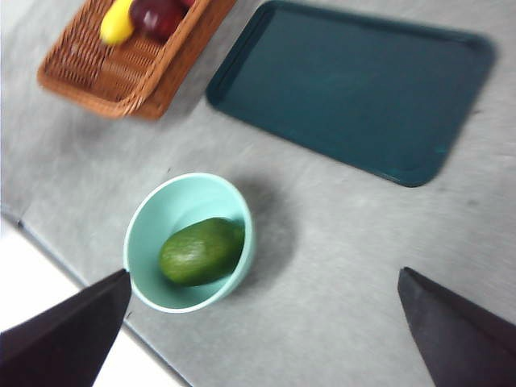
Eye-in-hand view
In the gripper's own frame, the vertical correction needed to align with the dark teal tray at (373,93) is 0.034 metres up.
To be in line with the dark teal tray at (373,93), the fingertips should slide 0.106 metres right.
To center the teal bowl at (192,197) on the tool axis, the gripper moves 0.069 metres left and 0.058 metres down.
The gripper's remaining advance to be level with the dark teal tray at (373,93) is 0.261 metres.
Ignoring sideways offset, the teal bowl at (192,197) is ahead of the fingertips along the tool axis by 0.217 metres.
